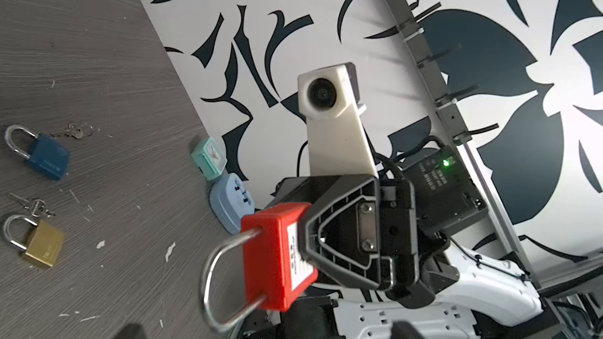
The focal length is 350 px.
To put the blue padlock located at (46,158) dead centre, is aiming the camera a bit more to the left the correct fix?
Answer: Yes.
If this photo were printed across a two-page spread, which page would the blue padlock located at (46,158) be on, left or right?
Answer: Left.
